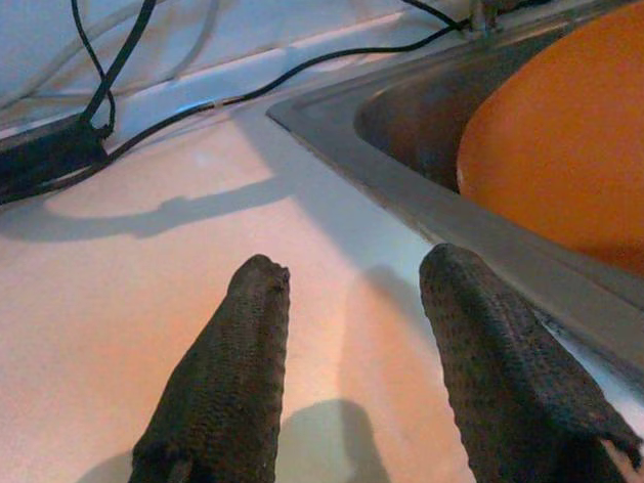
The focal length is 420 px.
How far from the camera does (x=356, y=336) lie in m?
0.134

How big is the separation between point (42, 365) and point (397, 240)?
146mm

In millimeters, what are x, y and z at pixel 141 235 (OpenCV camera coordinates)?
(-97, -3, 222)

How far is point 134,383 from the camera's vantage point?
5.42 inches

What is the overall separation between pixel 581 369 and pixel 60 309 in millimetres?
196

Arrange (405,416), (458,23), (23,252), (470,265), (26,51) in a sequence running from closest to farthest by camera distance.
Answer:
(470,265) < (405,416) < (23,252) < (26,51) < (458,23)

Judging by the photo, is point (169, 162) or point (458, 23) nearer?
point (169, 162)

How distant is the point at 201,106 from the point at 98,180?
0.122 m

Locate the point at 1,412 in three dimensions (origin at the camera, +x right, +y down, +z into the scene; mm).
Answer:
(-109, 58, 140)

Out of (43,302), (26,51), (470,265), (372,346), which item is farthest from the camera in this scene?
(26,51)

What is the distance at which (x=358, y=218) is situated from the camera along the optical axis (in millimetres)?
192

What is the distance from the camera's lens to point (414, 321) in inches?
5.27

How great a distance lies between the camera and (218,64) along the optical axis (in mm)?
397

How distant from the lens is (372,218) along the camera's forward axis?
0.190 meters

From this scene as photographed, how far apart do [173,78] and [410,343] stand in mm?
357

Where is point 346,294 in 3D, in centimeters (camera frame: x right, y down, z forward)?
(0.9, 2.0, 15.1)

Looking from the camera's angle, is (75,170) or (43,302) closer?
(43,302)

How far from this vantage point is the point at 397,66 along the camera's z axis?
398mm

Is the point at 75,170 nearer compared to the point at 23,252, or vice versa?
the point at 23,252

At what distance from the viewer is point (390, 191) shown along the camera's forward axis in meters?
0.198

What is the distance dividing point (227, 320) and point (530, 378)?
48mm

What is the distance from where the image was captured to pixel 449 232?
0.161 meters

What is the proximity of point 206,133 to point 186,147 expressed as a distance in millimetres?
27
